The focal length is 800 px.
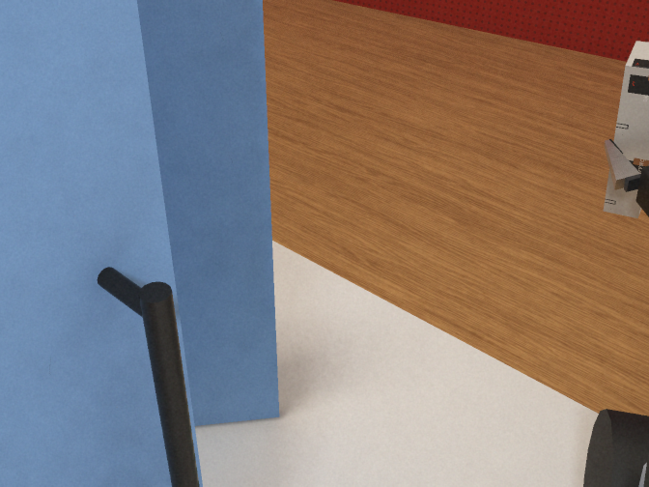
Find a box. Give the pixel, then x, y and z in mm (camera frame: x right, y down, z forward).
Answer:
(639, 116), at (319, -129, 822)

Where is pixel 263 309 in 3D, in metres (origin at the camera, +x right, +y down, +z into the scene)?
(-0.052, 0.056, 0.669)

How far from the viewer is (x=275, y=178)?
224.2cm

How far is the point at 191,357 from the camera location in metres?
0.689

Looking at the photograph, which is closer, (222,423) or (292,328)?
(222,423)

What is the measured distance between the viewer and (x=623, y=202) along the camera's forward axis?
0.904m

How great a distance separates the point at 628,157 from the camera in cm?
86.2

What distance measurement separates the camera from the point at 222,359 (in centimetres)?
69.7

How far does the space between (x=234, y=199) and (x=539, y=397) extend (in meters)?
0.375

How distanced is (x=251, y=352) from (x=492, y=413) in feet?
0.790

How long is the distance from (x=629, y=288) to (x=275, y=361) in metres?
1.375

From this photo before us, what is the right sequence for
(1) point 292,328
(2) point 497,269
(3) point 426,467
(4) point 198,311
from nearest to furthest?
1. (4) point 198,311
2. (3) point 426,467
3. (1) point 292,328
4. (2) point 497,269

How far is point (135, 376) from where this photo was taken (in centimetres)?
31.9

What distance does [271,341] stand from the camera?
693 mm

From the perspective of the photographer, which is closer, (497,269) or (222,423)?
(222,423)

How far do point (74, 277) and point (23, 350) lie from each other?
0.030m

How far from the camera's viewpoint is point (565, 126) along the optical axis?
249.2cm

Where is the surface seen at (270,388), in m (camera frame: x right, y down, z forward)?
(-0.049, 0.133, 0.727)
